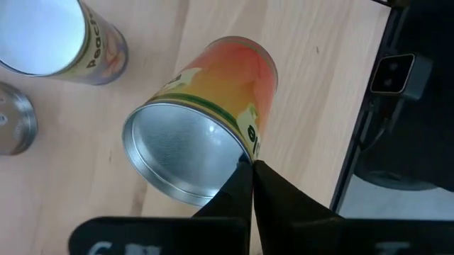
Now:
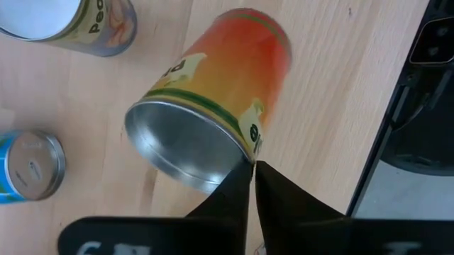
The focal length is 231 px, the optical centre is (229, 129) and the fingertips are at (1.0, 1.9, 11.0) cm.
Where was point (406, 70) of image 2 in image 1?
[368, 97]
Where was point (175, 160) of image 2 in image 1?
[168, 175]
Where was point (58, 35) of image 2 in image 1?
[61, 71]
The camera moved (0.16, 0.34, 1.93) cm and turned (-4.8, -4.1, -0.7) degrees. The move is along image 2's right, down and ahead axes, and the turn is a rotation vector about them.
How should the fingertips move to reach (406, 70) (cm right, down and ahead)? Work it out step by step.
In image 1: (368, 97)
Lens distortion: small
Without the rotation = (368, 97) rotated by (4.8, 4.1, 0.7) degrees = (395, 77)
Shift in x = 395 - 406 = -11 px
Pixels from centre = 395 - 229 = 166 px
Depth = (focal length * move right - pixels from centre * move ahead) / shift = (231 * 0.16 - 166 * 1.93) / (-11) = (36.96 - 320.38) / (-11) = -283.42 / (-11) = 25.8 cm
Right of the camera: about 20.1 cm
Down from the camera: about -6.7 cm
From the fingertips = (right, down, depth) - fingertips = (20.1, -6.7, 25.8) - (1.0, 1.9, 11.0) = (19.1, -8.6, 14.8) cm
Is that point where the fingertips would close? no
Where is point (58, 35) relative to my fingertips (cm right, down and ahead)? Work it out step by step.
In image 1: (61, 71)
Lens distortion: small
Without the rotation = (61, 71) rotated by (4.8, 4.1, 0.7) degrees = (82, 51)
Shift in x = 82 - 58 = 24 px
Pixels from centre = 82 - 229 = -147 px
Depth = (focal length * move right - pixels from centre * move ahead) / shift = (231 * 0.16 - (-147) * 1.93) / 24 = (36.96 - (-283.71)) / 24 = 320.67 / 24 = 13.4 cm
Right of the camera: about -10.1 cm
Down from the camera: about -5.6 cm
From the fingertips = (right, down, depth) - fingertips = (-10.1, -5.6, 13.4) - (1.0, 1.9, 11.0) = (-11.1, -7.5, 2.4) cm
Is that point where the fingertips would close? no
